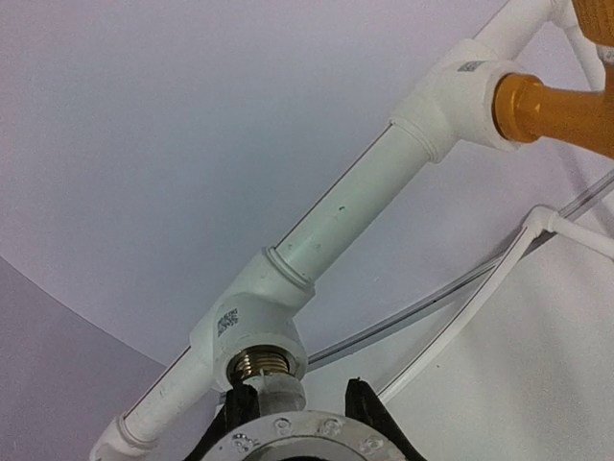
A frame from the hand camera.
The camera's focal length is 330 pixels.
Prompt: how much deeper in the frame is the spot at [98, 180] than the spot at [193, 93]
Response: 8.5cm

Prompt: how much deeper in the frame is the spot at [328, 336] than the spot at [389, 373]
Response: 14.4cm

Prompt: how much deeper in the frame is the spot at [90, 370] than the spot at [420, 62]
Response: 32.8cm

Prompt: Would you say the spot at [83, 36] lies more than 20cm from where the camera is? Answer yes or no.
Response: yes

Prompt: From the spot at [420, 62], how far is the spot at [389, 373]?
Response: 47.7cm

